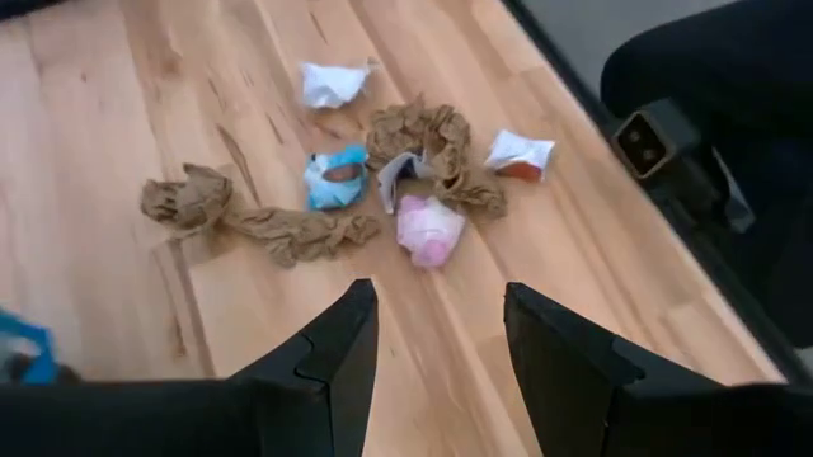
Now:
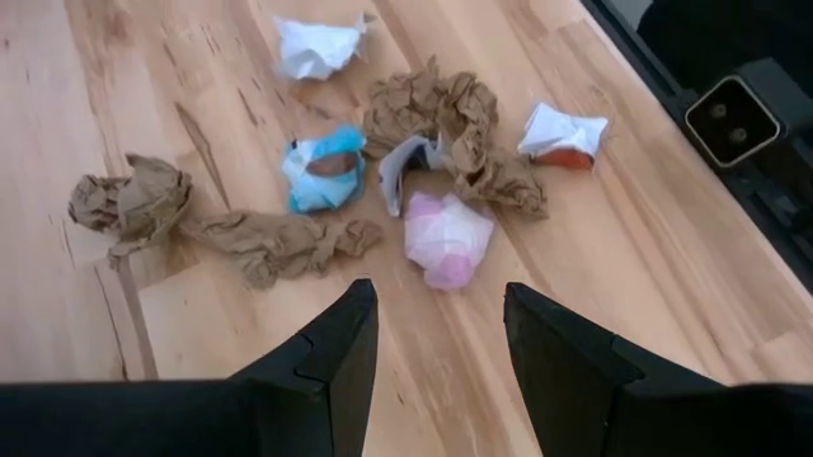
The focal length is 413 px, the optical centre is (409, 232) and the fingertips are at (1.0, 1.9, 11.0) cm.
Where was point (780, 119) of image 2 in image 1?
[672, 143]
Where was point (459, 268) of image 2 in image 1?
[437, 250]
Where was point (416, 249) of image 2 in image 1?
[405, 237]
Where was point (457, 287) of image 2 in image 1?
[436, 265]
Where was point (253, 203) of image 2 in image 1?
[279, 203]
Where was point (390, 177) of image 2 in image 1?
[387, 183]
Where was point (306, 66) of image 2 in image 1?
[322, 98]
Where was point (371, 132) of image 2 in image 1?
[372, 149]
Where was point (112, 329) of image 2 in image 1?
[169, 298]
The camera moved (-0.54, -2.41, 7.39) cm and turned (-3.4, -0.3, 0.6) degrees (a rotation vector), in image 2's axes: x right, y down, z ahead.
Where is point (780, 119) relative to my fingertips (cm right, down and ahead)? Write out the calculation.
Same point in image 1: (672, 143)
Lens distortion: small
With the camera's turn undone = (672, 143) rotated by (3.4, 0.3, -0.6) degrees = (678, 114)
Parallax in x = 678 − 780 = -102 px
Pixels from centre = 678 − 409 = 269 px
Depth = (focal length × move right − pixels from centre × move ahead) ÷ parallax = (413 × (-0.54) − 269 × 7.39) ÷ (-102) = (-223.02 − 1987.91) ÷ (-102) = -2210.93 ÷ (-102) = 21.7 cm
Right of the camera ≈ 19.8 cm
Down from the camera ≈ -6.0 cm
From the fingertips = (right, down, depth) − fingertips = (19.8, -6.0, 21.7) − (1.0, 1.9, 11.0) = (18.8, -7.9, 10.7) cm
Between the fingers? no
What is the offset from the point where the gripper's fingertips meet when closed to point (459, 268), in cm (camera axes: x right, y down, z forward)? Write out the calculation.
Same point in image 1: (437, 250)
Lens distortion: small
With the camera's turn undone = (437, 250) rotated by (3.4, 0.3, -0.6) degrees = (439, 225)
Parallax in y = 225 − 268 = -43 px
Pixels from centre = 225 − 232 = -7 px
Depth = (focal length × move down − pixels from centre × move ahead) ÷ parallax = (413 × (-2.41) − (-7) × 7.39) ÷ (-43) = (-995.33 − (-51.73)) ÷ (-43) = -943.6 ÷ (-43) = 21.9 cm
Right of the camera = (x − centre x) × depth ÷ focal length = (459 − 409) × 21.9 ÷ 413 = 2.7 cm
Down from the camera = (y − centre y) × depth ÷ focal length = (268 − 232) × 21.9 ÷ 413 = 1.9 cm
From the fingertips = (right, down, depth) − fingertips = (2.7, 1.9, 21.9) − (1.0, 1.9, 11.0) = (1.7, 0.0, 10.9) cm
Between the fingers? no
